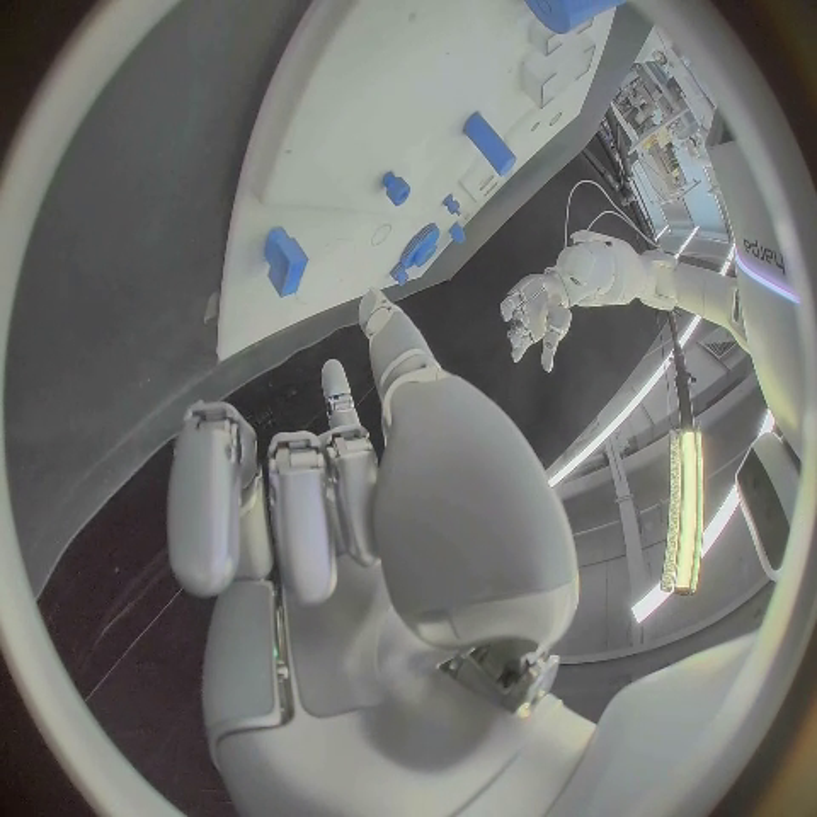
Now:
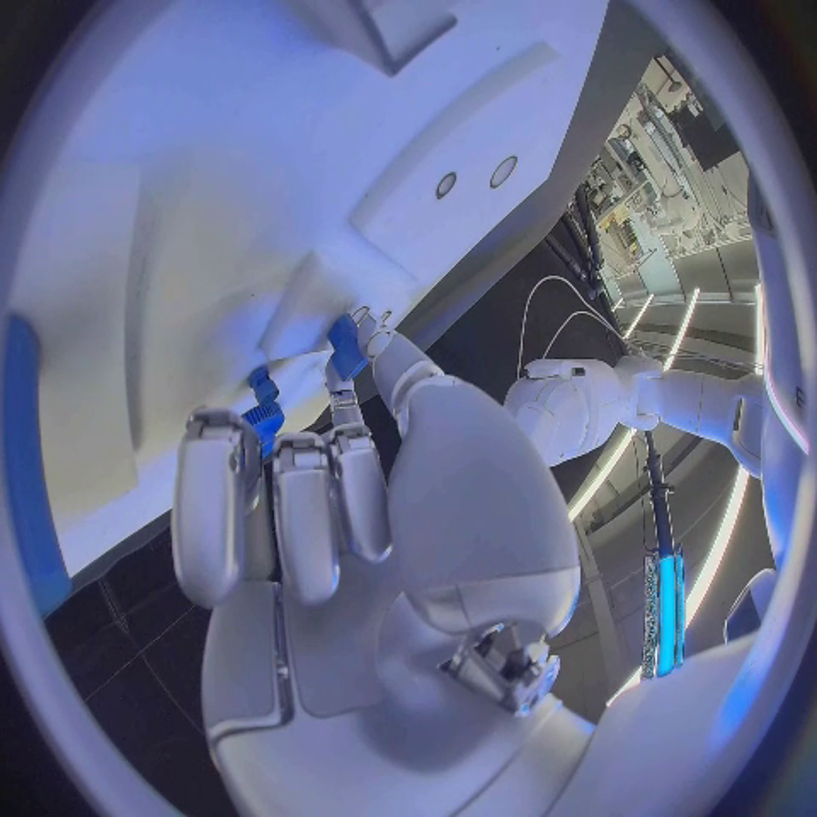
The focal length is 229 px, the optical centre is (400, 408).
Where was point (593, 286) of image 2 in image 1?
[624, 195]
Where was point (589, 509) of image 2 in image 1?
[624, 434]
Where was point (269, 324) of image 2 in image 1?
[466, 169]
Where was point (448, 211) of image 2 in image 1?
[531, 134]
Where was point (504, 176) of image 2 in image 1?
[556, 118]
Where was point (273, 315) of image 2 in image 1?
[469, 165]
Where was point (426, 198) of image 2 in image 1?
[527, 129]
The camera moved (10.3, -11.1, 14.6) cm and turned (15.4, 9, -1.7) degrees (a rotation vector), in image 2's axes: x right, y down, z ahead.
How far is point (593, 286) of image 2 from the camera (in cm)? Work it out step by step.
Match in image 1: (624, 195)
Lens distortion: too large to triangulate
Depth by eye ≈ 49.5 cm
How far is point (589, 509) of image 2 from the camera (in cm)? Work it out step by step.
Match in image 1: (624, 434)
Lens distortion: too large to triangulate
Depth by eye ≈ 253.7 cm
